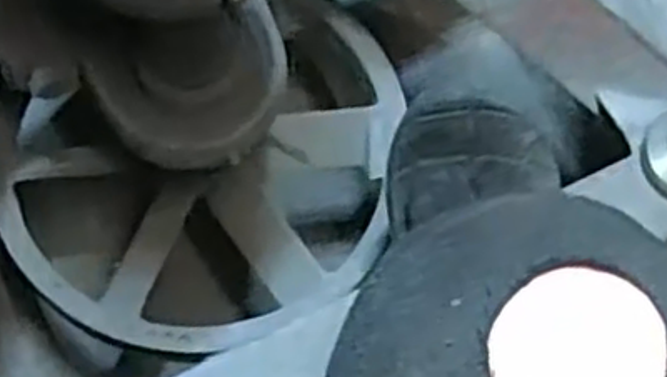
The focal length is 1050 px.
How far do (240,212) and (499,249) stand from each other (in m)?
0.520

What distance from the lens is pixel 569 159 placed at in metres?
0.980

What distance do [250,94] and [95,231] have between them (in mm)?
370

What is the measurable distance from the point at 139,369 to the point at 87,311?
7.14 inches

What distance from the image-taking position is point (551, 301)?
22.8 cm

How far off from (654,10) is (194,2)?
1.210ft

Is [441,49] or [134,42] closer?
[134,42]

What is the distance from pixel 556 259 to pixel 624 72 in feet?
1.571

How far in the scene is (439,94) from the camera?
592 millimetres

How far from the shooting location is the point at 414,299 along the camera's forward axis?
0.239m

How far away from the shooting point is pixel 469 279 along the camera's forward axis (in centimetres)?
23.5

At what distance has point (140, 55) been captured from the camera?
620 mm

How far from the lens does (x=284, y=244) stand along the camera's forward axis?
29.07 inches

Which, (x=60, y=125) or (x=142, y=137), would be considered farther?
(x=60, y=125)

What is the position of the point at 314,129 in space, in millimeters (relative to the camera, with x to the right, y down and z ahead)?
(-15, -43, 770)

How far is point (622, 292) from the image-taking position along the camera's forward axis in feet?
0.753

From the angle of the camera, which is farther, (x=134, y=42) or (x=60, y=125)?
(x=60, y=125)

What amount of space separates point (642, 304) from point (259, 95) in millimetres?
432

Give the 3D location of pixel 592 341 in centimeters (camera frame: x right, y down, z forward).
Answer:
(5.5, 3.3, 22.4)

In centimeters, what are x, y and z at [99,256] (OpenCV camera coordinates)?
(-21.4, 6.2, 94.5)

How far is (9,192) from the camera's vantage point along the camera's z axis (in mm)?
722
